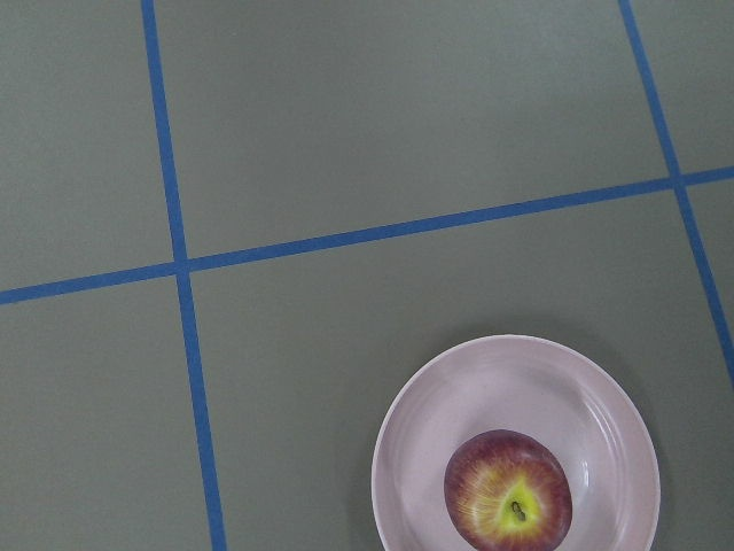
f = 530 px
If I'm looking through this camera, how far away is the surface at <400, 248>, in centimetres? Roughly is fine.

Maybe 42 cm.

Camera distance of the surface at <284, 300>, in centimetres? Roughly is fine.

41 cm, roughly.

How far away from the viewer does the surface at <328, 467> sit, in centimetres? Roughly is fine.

Somewhere near 39 cm.

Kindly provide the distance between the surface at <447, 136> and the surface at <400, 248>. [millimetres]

Straight line: 102 mm.

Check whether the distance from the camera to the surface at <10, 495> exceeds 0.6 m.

no

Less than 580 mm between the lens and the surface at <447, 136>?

yes

